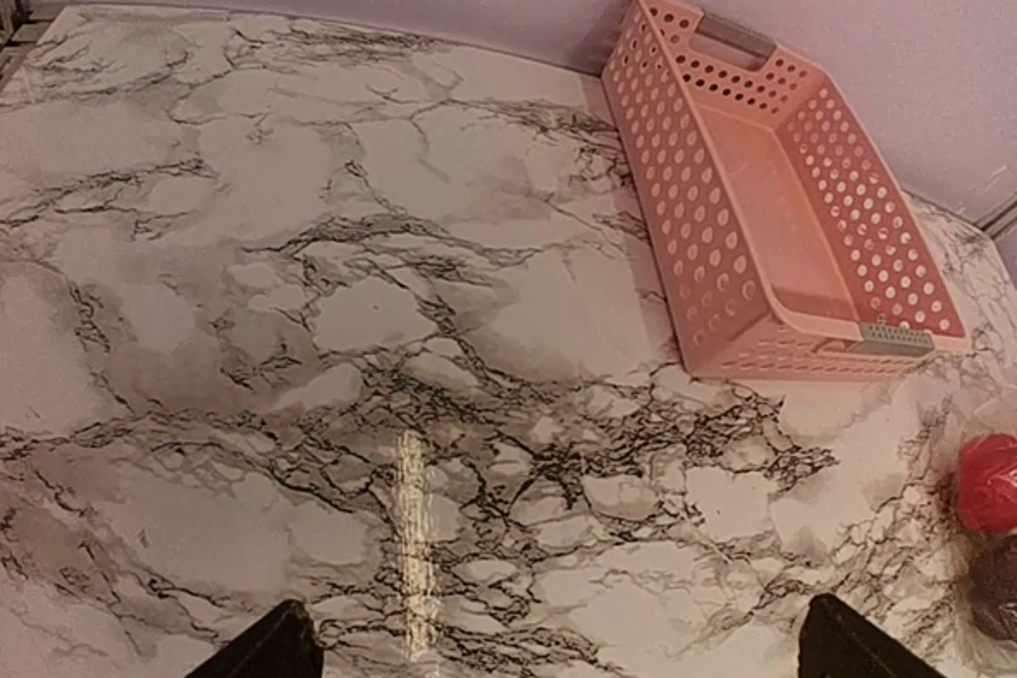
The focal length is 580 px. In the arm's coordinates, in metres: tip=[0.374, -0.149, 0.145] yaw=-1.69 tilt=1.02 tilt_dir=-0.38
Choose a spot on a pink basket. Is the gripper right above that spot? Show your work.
Pink basket: at (801, 274)
Spot straight below the gripper: (423, 642)
Error right in the picture ~ 0.259 m
Error up in the picture ~ 0.248 m
Picture right, in the arm's axes = (cos(yaw), sin(yaw)) = (cos(-1.69), sin(-1.69)) = (-0.119, -0.993)
Picture up, in the arm's axes = (-sin(yaw), cos(yaw)) = (0.993, -0.119)
Move = error right * picture right + error up * picture up = 0.259 * (-0.119, -0.993) + 0.248 * (0.993, -0.119) = (0.215, -0.287) m
Goal = tip + move = (0.374, -0.149) + (0.215, -0.287) = (0.589, -0.436) m
Length of the move = sqrt(0.215**2 + (-0.287)**2) = 0.359 m
Lined up (within 0.02 m)? 0.359 >= 0.02, so no
